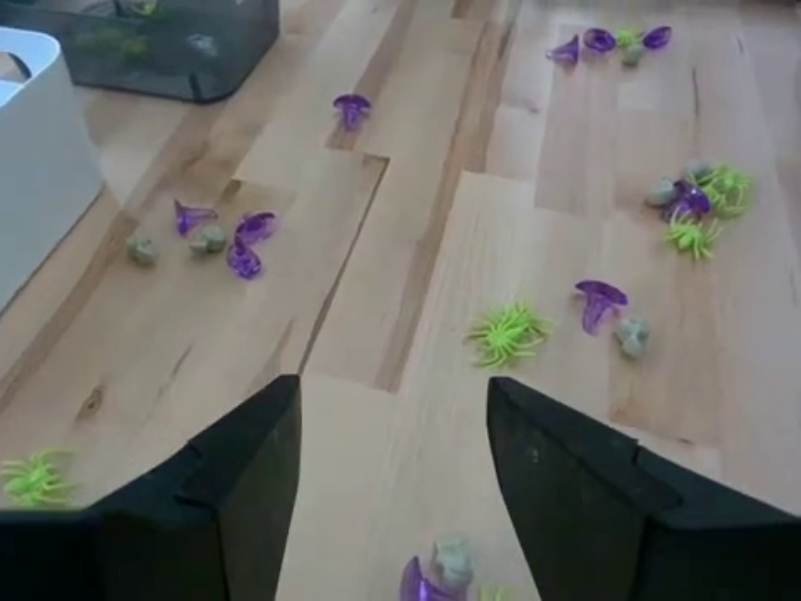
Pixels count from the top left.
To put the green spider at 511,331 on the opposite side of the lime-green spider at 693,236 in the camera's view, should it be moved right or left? right
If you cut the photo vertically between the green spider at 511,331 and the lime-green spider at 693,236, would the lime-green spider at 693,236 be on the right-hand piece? yes
